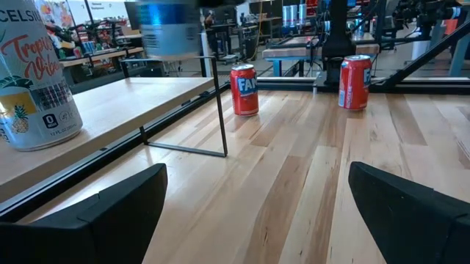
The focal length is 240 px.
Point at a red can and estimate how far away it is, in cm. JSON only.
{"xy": [356, 65], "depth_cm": 53.0}
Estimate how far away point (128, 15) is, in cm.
344.0
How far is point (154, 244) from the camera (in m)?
0.28
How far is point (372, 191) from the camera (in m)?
0.09
